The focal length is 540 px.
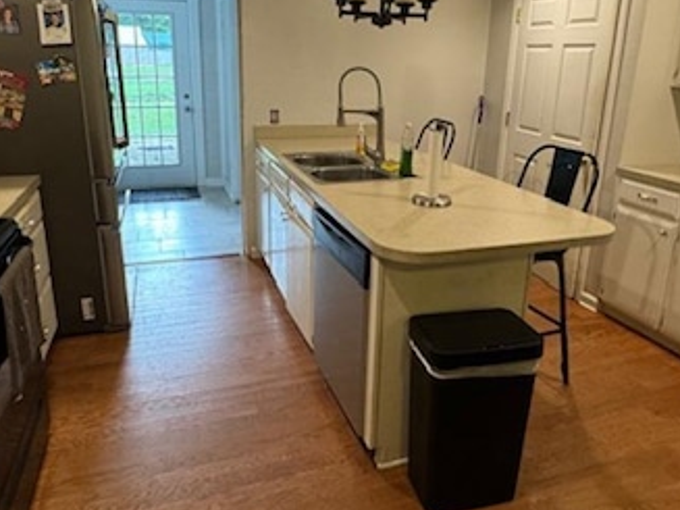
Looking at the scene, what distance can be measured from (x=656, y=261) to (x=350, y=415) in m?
1.88

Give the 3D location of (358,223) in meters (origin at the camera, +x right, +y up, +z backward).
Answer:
(0.07, 0.12, -1.93)

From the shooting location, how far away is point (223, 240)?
180 inches

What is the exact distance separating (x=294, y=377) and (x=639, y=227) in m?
2.04

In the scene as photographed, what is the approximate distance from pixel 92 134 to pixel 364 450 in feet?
6.43

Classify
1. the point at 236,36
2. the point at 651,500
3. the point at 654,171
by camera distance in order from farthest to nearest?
the point at 236,36 > the point at 654,171 > the point at 651,500

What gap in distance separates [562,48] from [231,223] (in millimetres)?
3105

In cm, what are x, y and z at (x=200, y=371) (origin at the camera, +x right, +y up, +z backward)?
(-68, -55, -273)

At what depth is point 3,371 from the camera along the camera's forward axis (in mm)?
1644

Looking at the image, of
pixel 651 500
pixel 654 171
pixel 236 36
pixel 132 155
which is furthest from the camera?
pixel 132 155

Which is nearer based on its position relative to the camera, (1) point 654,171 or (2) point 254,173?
(1) point 654,171

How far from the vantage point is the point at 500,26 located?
13.3 ft

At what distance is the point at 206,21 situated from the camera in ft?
18.5

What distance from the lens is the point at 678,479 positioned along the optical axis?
2143 mm

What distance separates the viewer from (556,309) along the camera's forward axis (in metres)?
3.47

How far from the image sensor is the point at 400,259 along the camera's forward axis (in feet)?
5.63

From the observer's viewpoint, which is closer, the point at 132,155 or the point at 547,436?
the point at 547,436

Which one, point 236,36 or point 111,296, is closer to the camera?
point 111,296

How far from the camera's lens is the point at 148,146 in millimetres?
6051

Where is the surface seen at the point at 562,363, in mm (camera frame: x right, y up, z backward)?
(1086, -508, -2717)

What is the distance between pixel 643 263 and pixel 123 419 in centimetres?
274

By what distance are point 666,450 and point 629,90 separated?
1.86 meters

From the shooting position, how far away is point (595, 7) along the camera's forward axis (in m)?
3.11
